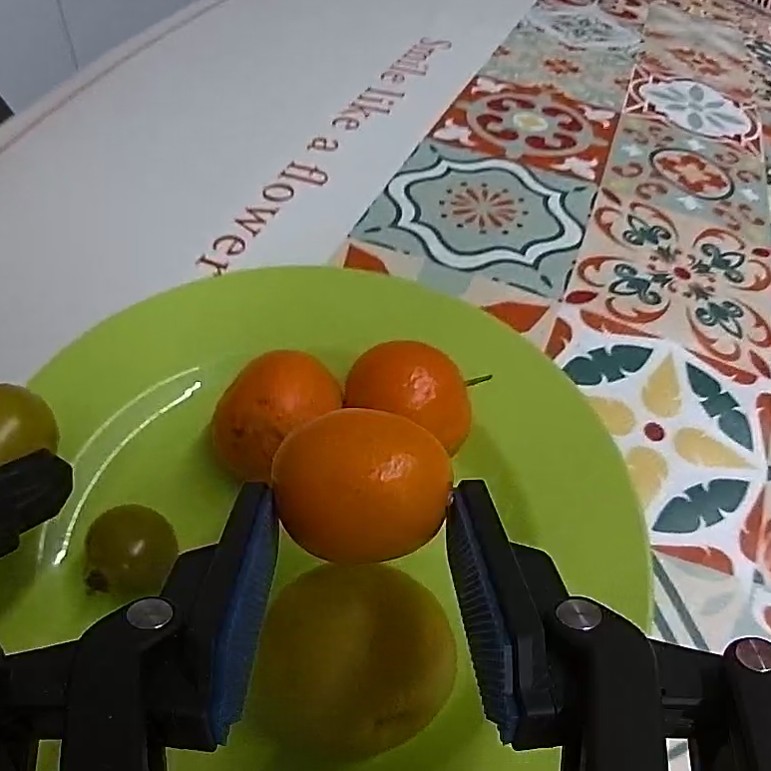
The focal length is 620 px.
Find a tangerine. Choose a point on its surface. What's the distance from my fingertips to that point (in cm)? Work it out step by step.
Where the fingertips would meet: at (367, 502), depth: about 12.9 cm
Tangerine: at (405, 377), depth: about 17.6 cm
Ahead = object depth - fingertip depth = 17.6 - 12.9 = 4.7 cm
Right of the fingertips: about 1.1 cm
Down from the fingertips: about -2.4 cm
Distance = sqrt(ahead^2 + right^2 + down^2) = sqrt(4.7^2 + 1.1^2 + (-2.4)^2) = 5.4 cm
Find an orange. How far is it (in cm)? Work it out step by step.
Position in the image: (361, 481)
Edge pixels: (272, 486), (450, 486)
Apparent size = 450 - 272 = 178 px
Real size: about 3.4 cm
Depth = focal length * real size / apparent size = 620 * 3.4 / 178 = 11.8 cm
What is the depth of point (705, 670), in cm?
6.6
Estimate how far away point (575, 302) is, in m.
0.25
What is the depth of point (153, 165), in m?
0.33
